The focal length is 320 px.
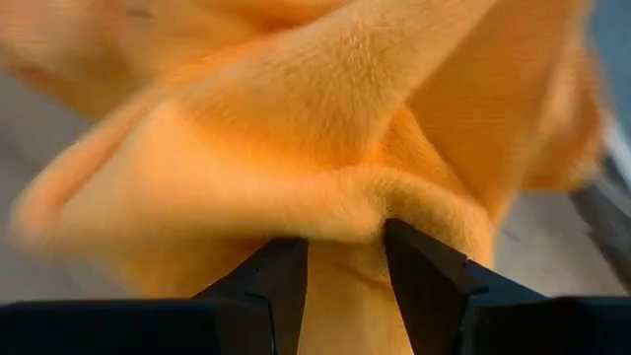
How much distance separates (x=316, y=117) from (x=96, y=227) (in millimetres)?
70

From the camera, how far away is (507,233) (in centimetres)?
20.5

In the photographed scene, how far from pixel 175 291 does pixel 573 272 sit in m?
0.24

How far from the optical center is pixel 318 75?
97mm

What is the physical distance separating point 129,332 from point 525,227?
22.8 centimetres

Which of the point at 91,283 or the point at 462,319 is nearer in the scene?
the point at 462,319

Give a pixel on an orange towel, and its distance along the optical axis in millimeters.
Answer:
(325, 128), 102 millimeters

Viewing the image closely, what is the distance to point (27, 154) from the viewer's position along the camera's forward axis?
0.18m

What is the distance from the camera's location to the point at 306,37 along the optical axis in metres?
0.10

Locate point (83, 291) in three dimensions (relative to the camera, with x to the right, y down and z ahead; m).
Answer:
(-0.148, 0.070, 0.197)

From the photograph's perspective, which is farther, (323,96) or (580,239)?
(580,239)

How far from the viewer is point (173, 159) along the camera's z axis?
0.09 metres

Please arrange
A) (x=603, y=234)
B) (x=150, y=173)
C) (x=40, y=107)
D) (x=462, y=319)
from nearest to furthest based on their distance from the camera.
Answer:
1. (x=462, y=319)
2. (x=150, y=173)
3. (x=40, y=107)
4. (x=603, y=234)

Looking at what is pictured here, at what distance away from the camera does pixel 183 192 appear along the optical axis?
0.281 feet

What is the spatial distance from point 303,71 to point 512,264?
0.638 feet

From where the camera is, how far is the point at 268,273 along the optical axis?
67 millimetres

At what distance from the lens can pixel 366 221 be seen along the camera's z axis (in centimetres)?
9.7

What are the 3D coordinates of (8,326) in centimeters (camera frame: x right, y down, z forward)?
(-3.4, 1.6, 3.5)
